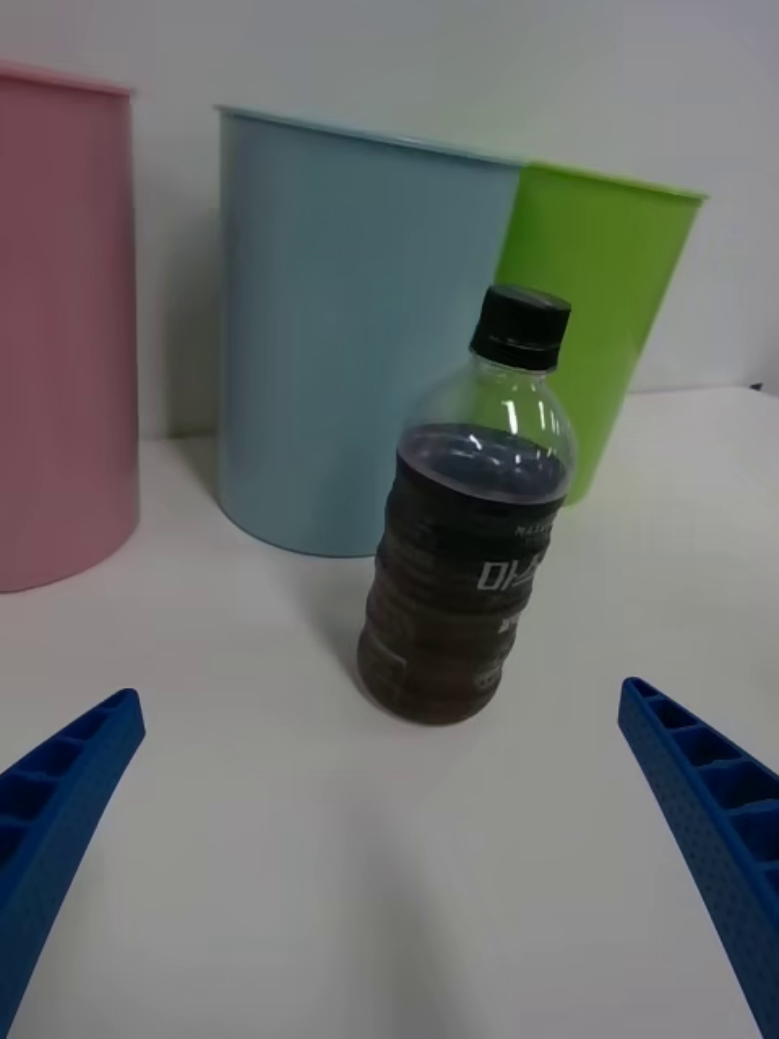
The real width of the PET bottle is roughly 6 cm.
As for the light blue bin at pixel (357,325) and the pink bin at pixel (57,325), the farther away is the light blue bin.
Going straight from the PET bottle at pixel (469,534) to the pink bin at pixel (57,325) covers 19 cm.
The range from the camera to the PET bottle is 23 cm.
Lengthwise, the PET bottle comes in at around 18 cm.
